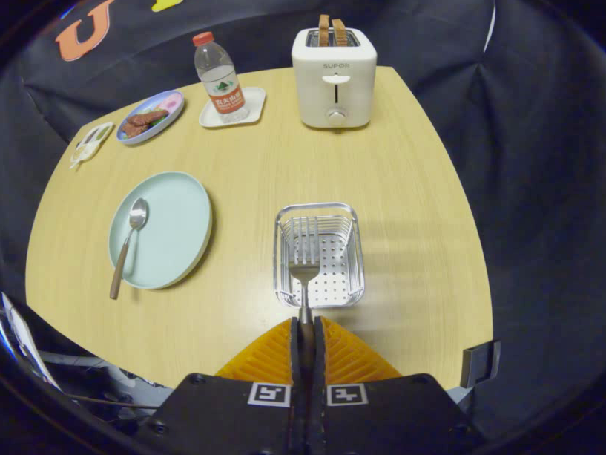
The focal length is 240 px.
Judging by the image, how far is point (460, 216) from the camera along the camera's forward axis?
0.305 m

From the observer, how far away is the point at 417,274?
0.280 meters

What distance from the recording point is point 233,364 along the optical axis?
8.5 cm

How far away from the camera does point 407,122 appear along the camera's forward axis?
386 mm

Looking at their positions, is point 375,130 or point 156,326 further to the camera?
point 375,130

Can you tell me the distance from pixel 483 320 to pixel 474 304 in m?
0.036

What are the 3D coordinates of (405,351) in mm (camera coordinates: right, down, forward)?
(123, 177, 236)

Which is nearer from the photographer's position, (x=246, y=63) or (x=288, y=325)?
(x=288, y=325)

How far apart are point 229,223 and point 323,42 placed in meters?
0.367

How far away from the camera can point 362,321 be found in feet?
0.854

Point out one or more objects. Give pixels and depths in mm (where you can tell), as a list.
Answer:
- spoon [129,241]: 308 mm
- small tray [254,105]: 437 mm
- pale plate [179,228]: 329 mm
- wire cutlery holder [350,241]
- toaster [335,83]: 269 mm
- fork [304,264]

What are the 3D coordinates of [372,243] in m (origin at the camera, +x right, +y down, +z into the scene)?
(0.091, 0.025, 0.304)

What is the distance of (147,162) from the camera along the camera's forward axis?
15.95 inches

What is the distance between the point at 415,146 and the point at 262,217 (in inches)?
11.57

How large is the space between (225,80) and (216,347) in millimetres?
465

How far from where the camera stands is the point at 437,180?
1.092ft

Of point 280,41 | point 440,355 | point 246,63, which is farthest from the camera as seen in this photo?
point 246,63

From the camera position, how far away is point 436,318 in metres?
0.251
